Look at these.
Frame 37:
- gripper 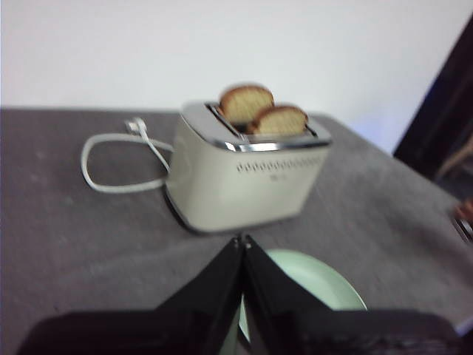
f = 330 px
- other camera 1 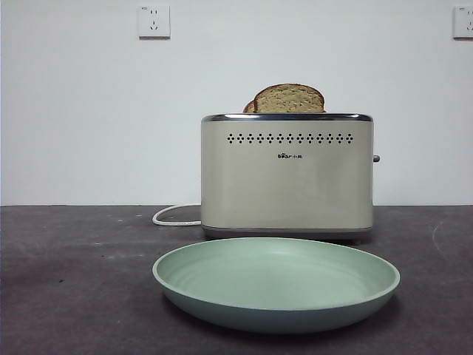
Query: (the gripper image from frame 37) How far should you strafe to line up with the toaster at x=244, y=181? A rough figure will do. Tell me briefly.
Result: Estimate: 4 mm right.
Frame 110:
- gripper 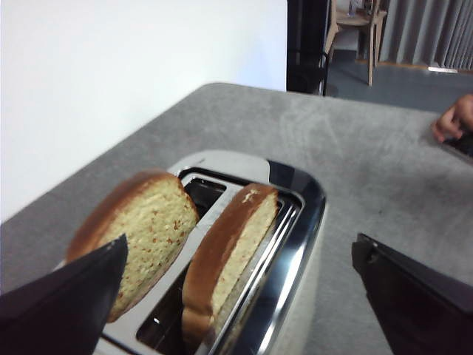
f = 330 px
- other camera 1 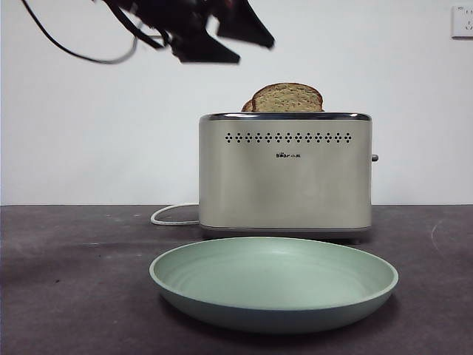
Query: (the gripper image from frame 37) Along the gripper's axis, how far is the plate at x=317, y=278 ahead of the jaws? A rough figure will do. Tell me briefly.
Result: Around 314 mm forward.
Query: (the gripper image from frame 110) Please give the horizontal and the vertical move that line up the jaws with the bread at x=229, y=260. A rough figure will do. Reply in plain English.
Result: Needs 7 mm left and 39 mm down to point at the bread at x=229, y=260.
